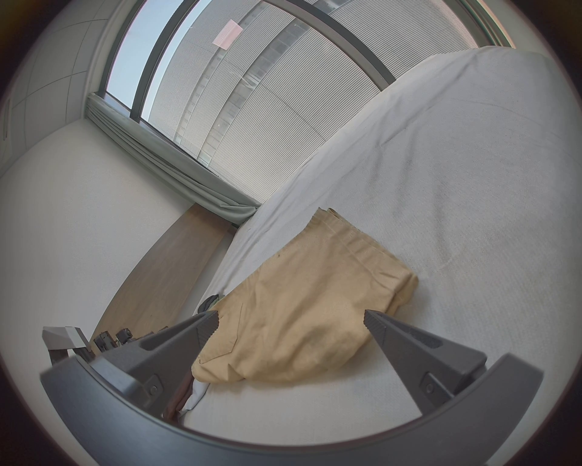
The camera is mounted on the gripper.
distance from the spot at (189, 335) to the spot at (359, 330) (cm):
11.9
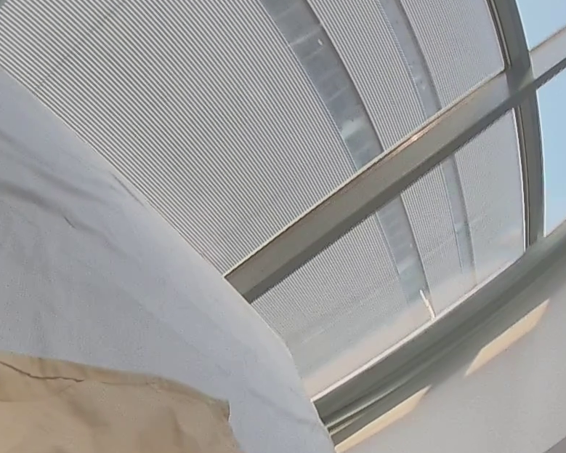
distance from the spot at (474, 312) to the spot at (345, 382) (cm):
83.6
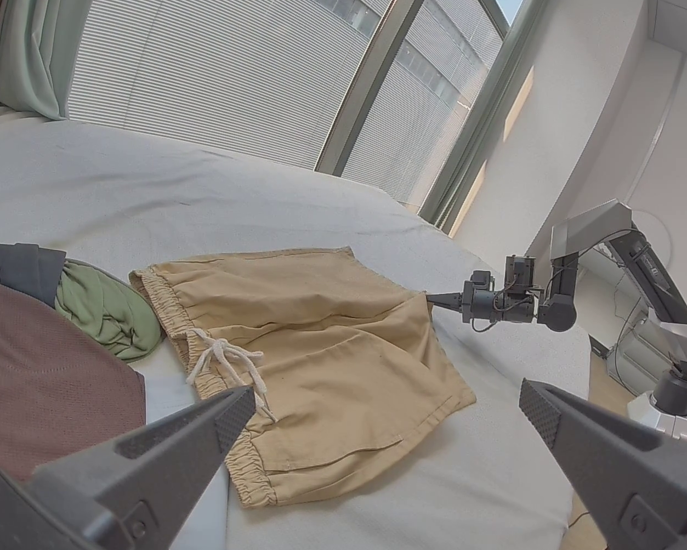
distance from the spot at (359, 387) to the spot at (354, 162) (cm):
152.4
